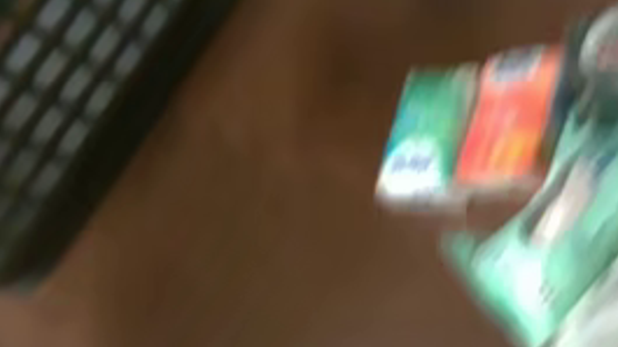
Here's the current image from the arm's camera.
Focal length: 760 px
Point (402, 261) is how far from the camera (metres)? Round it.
around 0.43m

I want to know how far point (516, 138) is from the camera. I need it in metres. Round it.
around 0.37m

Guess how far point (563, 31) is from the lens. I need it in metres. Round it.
around 0.43m

